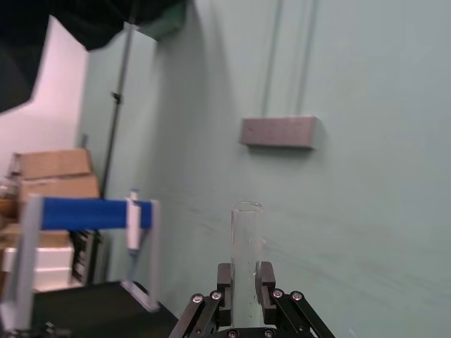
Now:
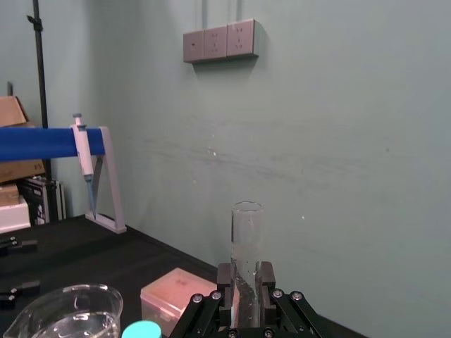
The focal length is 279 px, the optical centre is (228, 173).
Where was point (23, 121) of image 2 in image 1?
[87, 171]
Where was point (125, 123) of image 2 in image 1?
[175, 189]
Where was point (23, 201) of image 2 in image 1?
[69, 245]
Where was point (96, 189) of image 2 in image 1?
[136, 258]
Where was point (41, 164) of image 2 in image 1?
hidden
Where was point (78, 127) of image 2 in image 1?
[133, 201]
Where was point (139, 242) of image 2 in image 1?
[167, 329]
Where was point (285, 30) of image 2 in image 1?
[345, 129]
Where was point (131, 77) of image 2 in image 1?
[188, 148]
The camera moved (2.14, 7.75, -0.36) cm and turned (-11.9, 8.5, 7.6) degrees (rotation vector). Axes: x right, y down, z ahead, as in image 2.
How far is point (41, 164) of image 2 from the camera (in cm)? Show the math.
In image 1: hidden, so can't triangulate
Estimated depth ~ 164.8 cm
